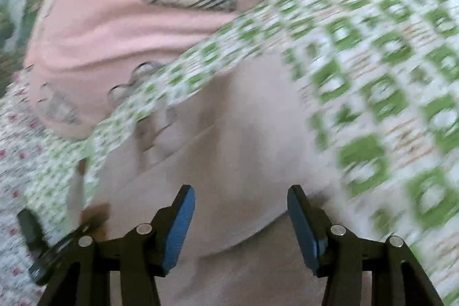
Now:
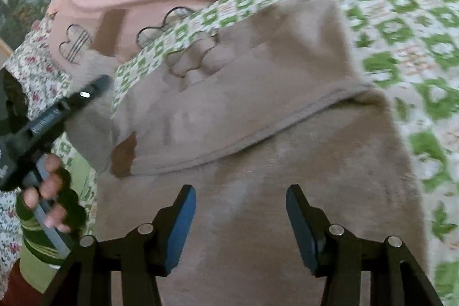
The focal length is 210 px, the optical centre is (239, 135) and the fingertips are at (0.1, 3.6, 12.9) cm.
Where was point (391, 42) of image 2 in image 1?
[380, 116]
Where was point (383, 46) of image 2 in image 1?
[370, 124]
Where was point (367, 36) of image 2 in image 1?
[349, 108]
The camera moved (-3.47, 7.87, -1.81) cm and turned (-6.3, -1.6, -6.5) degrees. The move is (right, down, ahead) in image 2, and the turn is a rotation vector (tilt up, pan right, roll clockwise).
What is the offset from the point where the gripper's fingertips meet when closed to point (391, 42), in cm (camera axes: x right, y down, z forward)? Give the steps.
Same point in image 1: (380, 116)
Lens distortion: too large to triangulate
Estimated depth ≈ 15.9 cm
Right of the camera ≈ 15.6 cm
Down from the camera ≈ -9.7 cm
Offset = (right, down, depth) − fingertips = (15.6, -9.7, 15.9) − (0.1, 3.6, 12.9) = (15.5, -13.3, 3.0) cm
Is that point where the fingertips would close? no
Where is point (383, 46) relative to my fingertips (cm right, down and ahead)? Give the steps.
Same point in image 1: (370, 124)
Lens distortion: too large to triangulate
Estimated depth ≈ 16.3 cm
Right of the camera ≈ 14.7 cm
Down from the camera ≈ -9.1 cm
Offset = (right, down, depth) − fingertips = (14.7, -9.1, 16.3) − (0.1, 3.6, 12.9) = (14.6, -12.7, 3.4) cm
Is that point where the fingertips would close? no
